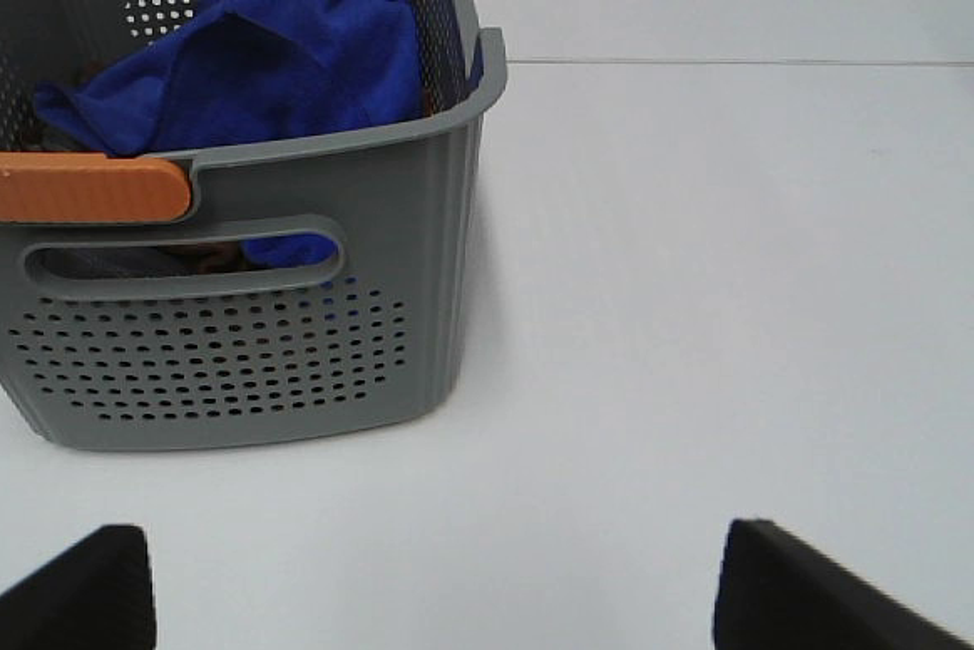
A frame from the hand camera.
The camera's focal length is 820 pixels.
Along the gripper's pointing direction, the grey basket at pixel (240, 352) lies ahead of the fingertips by 0.242 metres.
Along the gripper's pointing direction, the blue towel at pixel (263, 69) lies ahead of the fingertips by 0.392 metres.
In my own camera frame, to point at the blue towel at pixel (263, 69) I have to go up.
